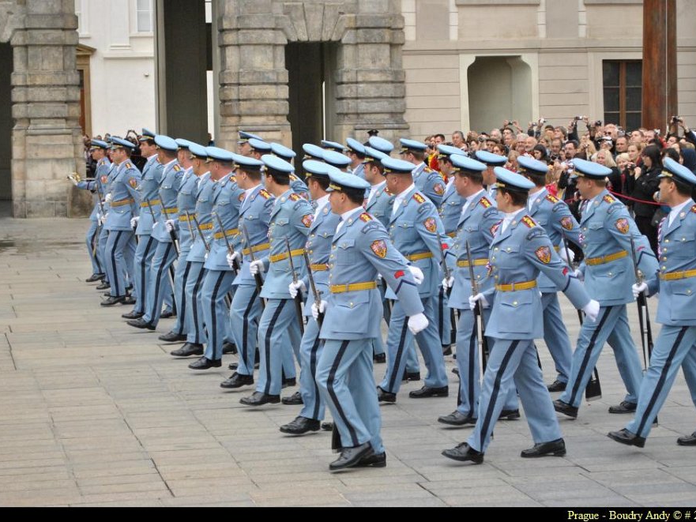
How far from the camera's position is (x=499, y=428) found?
30.8 feet

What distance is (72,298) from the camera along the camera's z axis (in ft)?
55.1

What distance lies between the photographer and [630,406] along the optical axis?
988cm

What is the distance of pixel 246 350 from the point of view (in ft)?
35.5

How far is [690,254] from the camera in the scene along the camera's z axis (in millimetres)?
8710

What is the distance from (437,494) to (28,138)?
2196 cm

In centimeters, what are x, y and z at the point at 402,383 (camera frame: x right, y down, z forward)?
(43, 96, 1122)

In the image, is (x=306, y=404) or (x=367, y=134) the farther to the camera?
(x=367, y=134)

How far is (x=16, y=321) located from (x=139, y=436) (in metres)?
6.13

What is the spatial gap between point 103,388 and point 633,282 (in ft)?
13.6

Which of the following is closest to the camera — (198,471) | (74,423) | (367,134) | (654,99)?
(198,471)

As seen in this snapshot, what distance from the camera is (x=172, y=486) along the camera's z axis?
25.7 feet

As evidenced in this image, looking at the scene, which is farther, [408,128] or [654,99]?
[408,128]

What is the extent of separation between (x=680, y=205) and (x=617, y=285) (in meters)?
0.99

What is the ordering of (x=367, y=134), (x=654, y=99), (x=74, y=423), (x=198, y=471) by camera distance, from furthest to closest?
(x=367, y=134) → (x=654, y=99) → (x=74, y=423) → (x=198, y=471)

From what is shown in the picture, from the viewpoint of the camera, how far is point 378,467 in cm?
826

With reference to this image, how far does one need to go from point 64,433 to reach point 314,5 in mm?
20088

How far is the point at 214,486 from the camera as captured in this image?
7.82m

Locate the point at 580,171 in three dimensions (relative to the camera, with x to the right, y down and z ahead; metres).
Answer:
(1.58, -0.61, 9.75)

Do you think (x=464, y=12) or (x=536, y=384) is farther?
(x=464, y=12)

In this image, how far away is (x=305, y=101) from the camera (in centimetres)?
3412

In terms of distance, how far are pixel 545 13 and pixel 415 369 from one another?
62.4 ft

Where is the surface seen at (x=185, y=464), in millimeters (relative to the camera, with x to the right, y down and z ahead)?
(-954, 1194, 8384)
